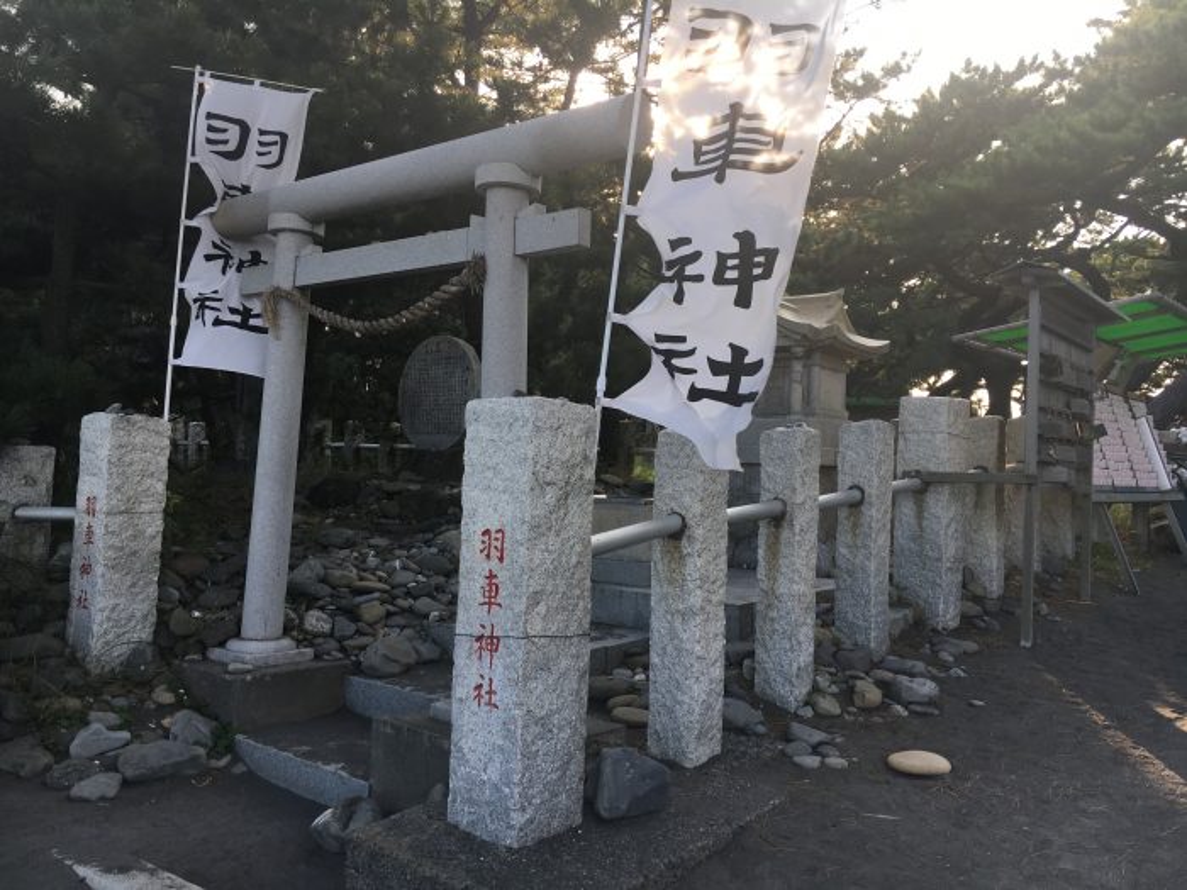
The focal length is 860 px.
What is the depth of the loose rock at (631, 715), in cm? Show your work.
Endpoints: (610, 714), (647, 719)
Real size ≈ 18.8 cm
Apparent size = sqrt((647 - 610)^2 + (719 - 714)^2) = 37 px
Depth = focal length * real size / apparent size = 860 * 18.8 / 37 = 437.0 cm
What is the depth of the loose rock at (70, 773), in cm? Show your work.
Endpoints: (49, 788), (90, 759)
Real size ≈ 25.2 cm
Apparent size = sqrt((90 - 49)^2 + (788 - 759)^2) = 50 px
Depth = focal length * real size / apparent size = 860 * 25.2 / 50 = 433.4 cm
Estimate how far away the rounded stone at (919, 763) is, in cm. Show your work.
Endpoints: (886, 764), (951, 764)
Real size ≈ 30.1 cm
Apparent size = 951 - 886 = 65 px
Depth = focal length * real size / apparent size = 860 * 30.1 / 65 = 398.2 cm
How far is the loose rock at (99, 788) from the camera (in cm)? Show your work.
Endpoints: (70, 788), (121, 788)
Real size ≈ 24.4 cm
Apparent size = 121 - 70 = 51 px
Depth = focal length * real size / apparent size = 860 * 24.4 / 51 = 411.5 cm
